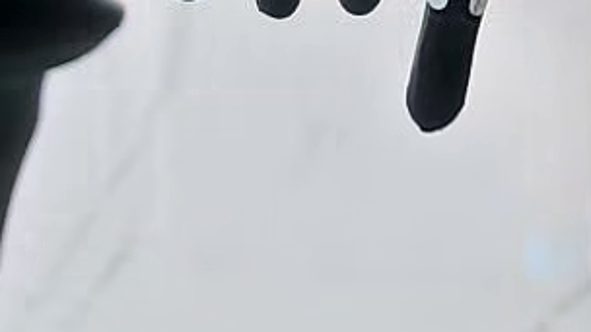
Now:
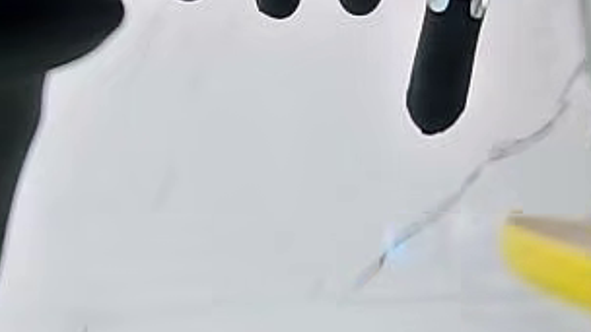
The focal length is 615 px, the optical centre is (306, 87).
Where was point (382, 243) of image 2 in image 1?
[546, 309]
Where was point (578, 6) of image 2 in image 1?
out of view
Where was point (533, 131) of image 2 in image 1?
out of view
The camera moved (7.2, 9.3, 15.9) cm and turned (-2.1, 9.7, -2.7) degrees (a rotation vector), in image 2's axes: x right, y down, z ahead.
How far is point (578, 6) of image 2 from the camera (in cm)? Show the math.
In image 1: out of view, so can't triangulate
Depth ≈ 66.8 cm
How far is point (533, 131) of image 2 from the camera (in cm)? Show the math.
In image 1: out of view, so can't triangulate
Depth ≈ 67.2 cm
